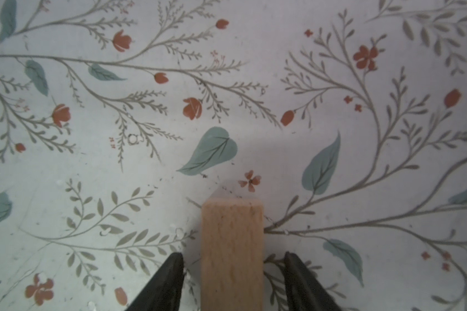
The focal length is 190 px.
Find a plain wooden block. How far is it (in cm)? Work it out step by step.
Pixel: (232, 217)
Edges: (201, 263), (262, 263)
Size in the image = 262 - 201 = 61 px
True size ≈ 2.8 cm
Distance = focal length · true size / size in the image = 190 · 2.8 / 61 = 8.7 cm
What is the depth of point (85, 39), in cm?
10.9
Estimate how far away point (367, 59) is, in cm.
9.9
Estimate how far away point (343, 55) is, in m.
0.100
